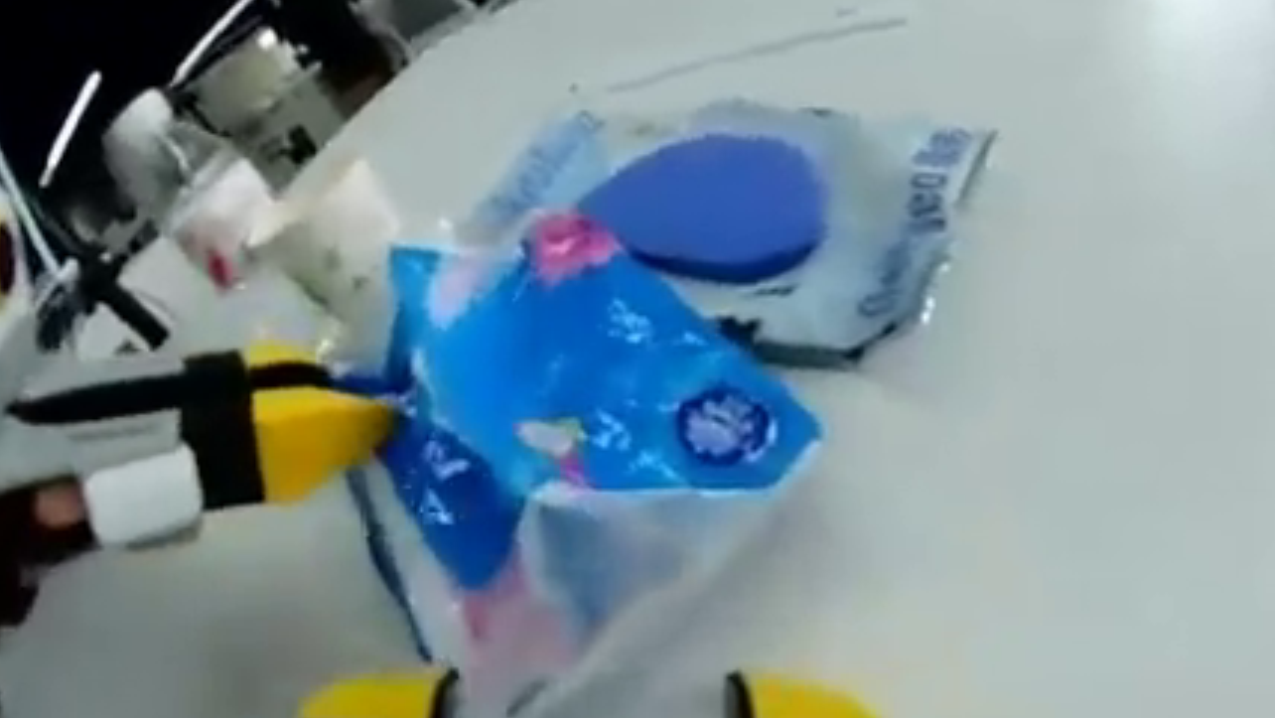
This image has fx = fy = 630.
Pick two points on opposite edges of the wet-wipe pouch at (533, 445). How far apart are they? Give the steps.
Actual size ≈ 10.5 cm
Edge pixels: (401, 600), (669, 287)
Apparent size = sqrt((669 - 401)^2 + (600 - 287)^2) = 412 px
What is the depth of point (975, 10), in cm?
24.8
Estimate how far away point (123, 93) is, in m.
3.89
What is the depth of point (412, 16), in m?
2.35
